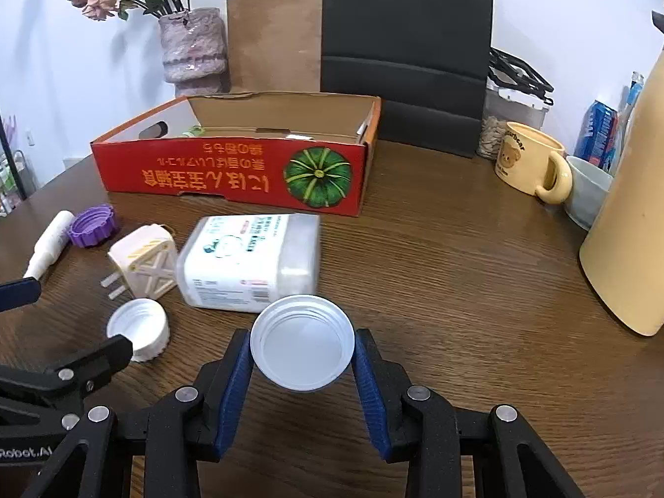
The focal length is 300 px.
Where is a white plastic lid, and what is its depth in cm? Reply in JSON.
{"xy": [302, 342], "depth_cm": 11.3}
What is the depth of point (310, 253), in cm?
16.6
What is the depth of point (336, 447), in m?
0.125
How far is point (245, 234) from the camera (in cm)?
18.2
